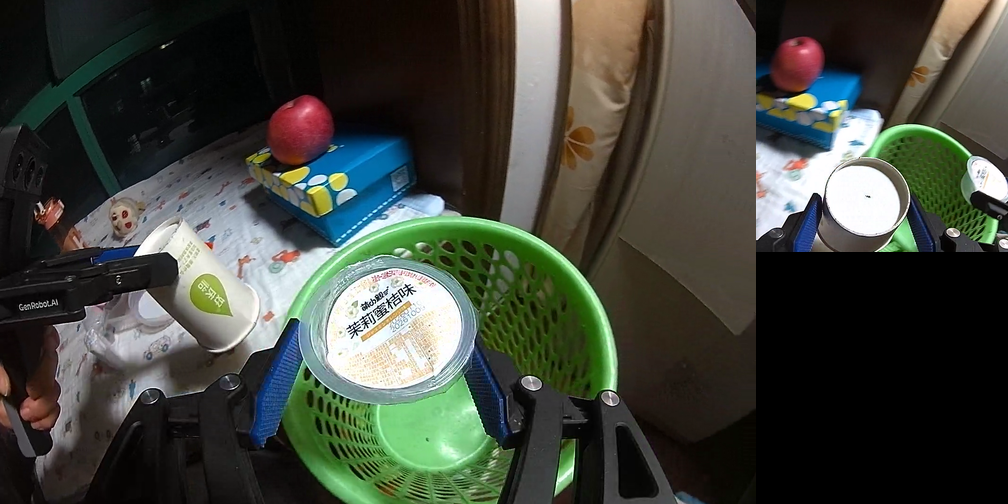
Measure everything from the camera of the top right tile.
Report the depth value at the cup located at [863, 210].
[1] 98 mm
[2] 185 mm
[1]
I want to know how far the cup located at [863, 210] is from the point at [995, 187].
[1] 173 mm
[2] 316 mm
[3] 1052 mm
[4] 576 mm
[1]
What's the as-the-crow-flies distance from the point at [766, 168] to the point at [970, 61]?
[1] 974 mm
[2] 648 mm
[2]
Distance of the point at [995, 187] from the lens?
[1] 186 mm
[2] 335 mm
[1]
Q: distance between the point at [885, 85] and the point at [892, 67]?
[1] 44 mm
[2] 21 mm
[1]
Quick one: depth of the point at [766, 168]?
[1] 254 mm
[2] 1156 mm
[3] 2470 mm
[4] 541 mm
[1]
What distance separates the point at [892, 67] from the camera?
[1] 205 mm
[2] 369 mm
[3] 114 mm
[2]
